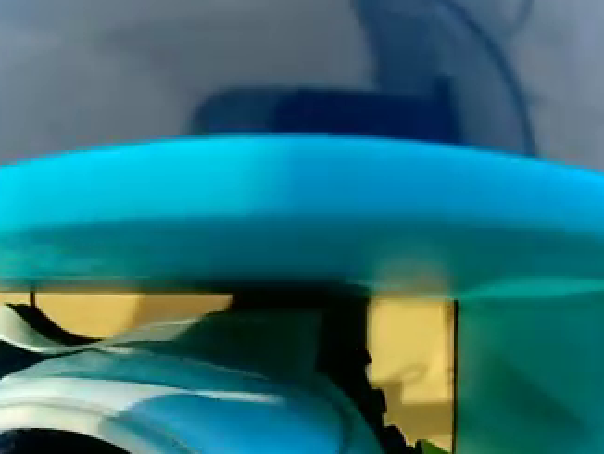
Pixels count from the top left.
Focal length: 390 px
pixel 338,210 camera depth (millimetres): 40
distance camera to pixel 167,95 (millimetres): 190
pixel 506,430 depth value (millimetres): 105
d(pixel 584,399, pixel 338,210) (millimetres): 80
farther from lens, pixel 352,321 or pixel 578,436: pixel 352,321
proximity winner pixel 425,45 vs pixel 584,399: pixel 584,399
